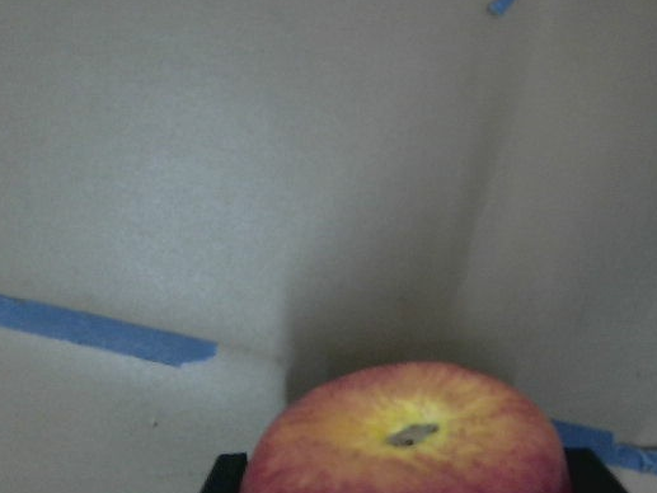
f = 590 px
The spot at pixel (x=163, y=22) — depth? No need to be exact. Use a full sentence.
=> Looking through the camera, the spot at pixel (x=163, y=22) is about 14cm away.
I'd like the distance from the camera to the spot at pixel (x=436, y=259). No need to be exact. Use a full sentence.
=> The spot at pixel (x=436, y=259) is at a depth of 15cm.
What's the distance from my viewpoint to the spot at pixel (x=604, y=328)? No need to be exact. Use a full sentence.
=> The picture puts the spot at pixel (x=604, y=328) at a depth of 15cm.
Guess how far the spot at pixel (x=421, y=263) is from the lens. No need to be exact. Use a full sentence.
=> The z-distance from the camera to the spot at pixel (x=421, y=263) is 15cm.
Please verify whether the lens is less than 8cm from the spot at pixel (x=458, y=64). True or false?
=> false
Checking: how far is the spot at pixel (x=271, y=165) from my camera right now? No need to be exact. Use a full sentence.
=> Looking through the camera, the spot at pixel (x=271, y=165) is about 15cm away.
How far away does the spot at pixel (x=317, y=417) sit from the point where this was shot? No need to be exact. Use a full sentence.
=> From where the picture was taken, the spot at pixel (x=317, y=417) is about 13cm away.
Calculate the distance from the spot at pixel (x=163, y=22) to the spot at pixel (x=604, y=328). No need to be exact. Use a full sentence.
=> Taking depth into account, the spot at pixel (x=163, y=22) and the spot at pixel (x=604, y=328) are 13cm apart.
